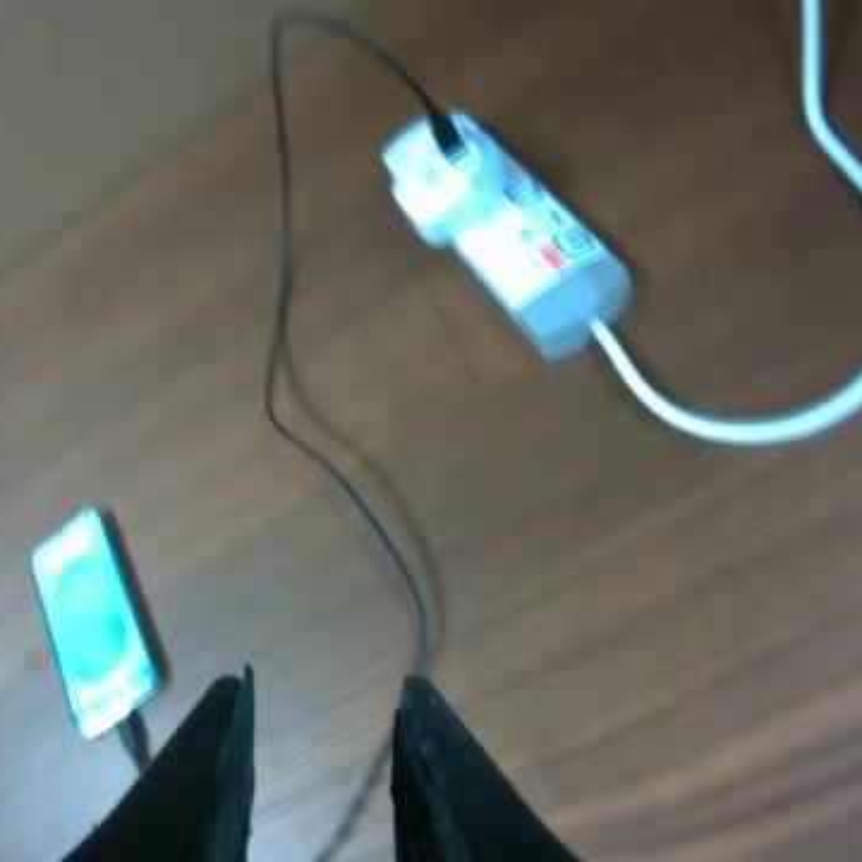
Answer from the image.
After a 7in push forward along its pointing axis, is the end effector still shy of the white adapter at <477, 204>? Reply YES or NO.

YES

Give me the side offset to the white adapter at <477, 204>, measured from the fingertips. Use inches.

right: 3.7in

